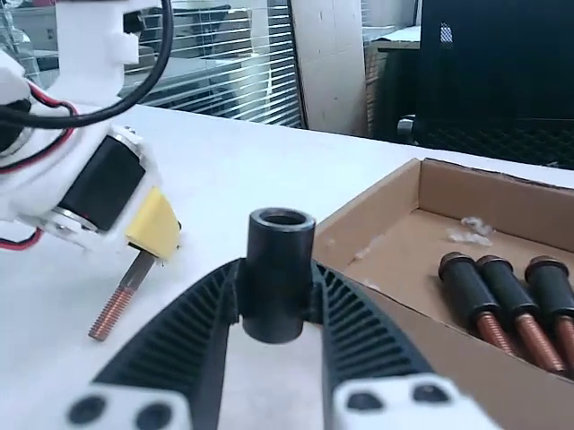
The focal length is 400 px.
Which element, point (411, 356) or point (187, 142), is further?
point (187, 142)

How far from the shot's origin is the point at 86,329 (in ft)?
0.728

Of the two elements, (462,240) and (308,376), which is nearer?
(308,376)

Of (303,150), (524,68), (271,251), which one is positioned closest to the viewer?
(271,251)

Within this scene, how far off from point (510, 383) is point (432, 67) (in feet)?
2.141

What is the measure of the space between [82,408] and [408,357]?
6.4 cm

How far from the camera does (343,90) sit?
1.208m

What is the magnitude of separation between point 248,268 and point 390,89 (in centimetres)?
150.1

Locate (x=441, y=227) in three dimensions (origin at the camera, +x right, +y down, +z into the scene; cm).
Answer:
(10.6, 0.8, 29.2)

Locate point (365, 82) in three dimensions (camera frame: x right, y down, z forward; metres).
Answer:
(0.228, -0.431, 1.317)

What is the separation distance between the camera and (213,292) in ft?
0.370

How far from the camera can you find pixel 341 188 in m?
0.376

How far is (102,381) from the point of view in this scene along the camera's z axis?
79mm

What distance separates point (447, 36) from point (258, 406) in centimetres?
66.6

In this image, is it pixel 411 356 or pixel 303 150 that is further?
pixel 303 150

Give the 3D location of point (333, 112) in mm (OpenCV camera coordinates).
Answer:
(111, -302, 1183)

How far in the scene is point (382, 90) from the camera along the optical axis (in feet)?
4.749

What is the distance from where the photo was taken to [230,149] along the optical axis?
499mm

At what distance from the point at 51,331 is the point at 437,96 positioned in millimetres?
680

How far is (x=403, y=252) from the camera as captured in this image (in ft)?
0.881

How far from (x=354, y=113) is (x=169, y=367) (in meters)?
1.275

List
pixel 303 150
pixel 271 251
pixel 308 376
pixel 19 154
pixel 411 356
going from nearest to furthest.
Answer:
pixel 411 356 < pixel 271 251 < pixel 19 154 < pixel 308 376 < pixel 303 150

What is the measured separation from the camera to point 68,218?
16.9 centimetres
